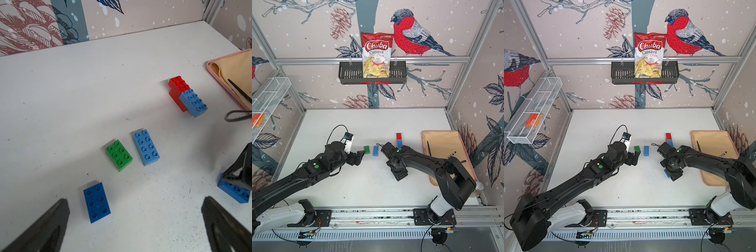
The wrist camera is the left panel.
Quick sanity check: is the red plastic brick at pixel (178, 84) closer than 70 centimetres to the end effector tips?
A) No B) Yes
B
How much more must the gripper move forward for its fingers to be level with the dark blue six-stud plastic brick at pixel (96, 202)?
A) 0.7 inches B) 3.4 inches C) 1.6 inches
B
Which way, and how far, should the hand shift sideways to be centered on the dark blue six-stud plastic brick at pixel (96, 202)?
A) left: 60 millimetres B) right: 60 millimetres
A
